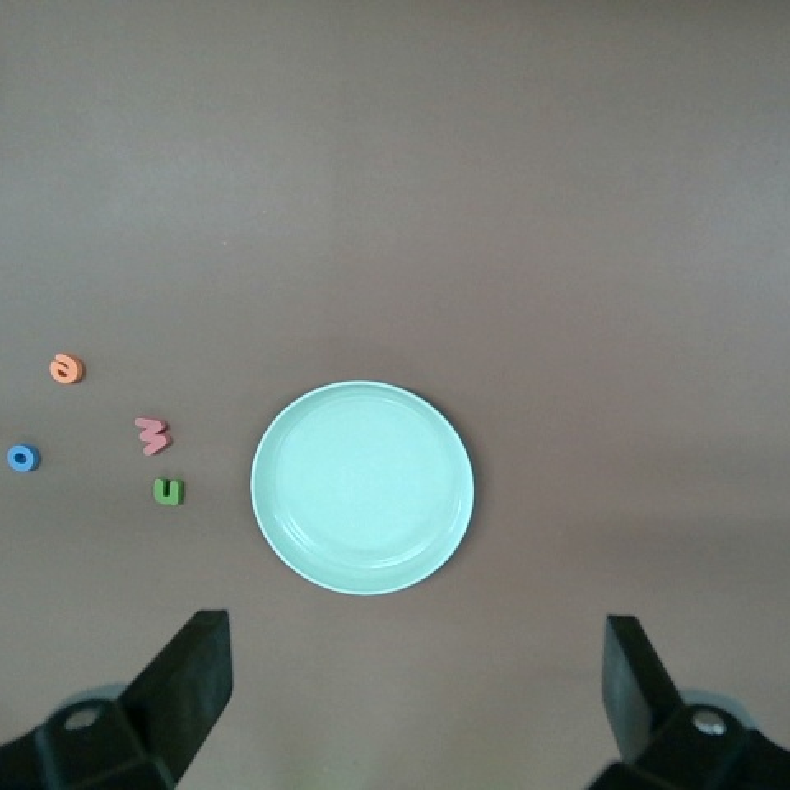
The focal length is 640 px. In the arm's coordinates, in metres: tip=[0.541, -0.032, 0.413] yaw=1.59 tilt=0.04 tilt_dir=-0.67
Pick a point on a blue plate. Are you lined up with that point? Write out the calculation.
Blue plate: at (364, 481)
Going straight down, the gripper lands at: (460, 396)
Error right in the picture ≈ -0.089 m
Error up in the picture ≈ -0.078 m
Picture right, in the arm's axes = (cos(yaw), sin(yaw)) = (cos(1.59), sin(1.59)) = (-0.019, 1.000)
Picture up, in the arm's axes = (-sin(yaw), cos(yaw)) = (-1.000, -0.019)
Move = error right × picture right + error up × picture up = -0.089 × (-0.019, 1.000) + (-0.078) × (-1.000, -0.019) = (0.080, -0.088) m
Target = tip + move = (0.541, -0.032) + (0.080, -0.088) = (0.621, -0.120) m
Length of the move = √(0.080² + (-0.088)²) = 0.119 m
Lined up (within 0.02 m)? 0.119 ≥ 0.02, so no
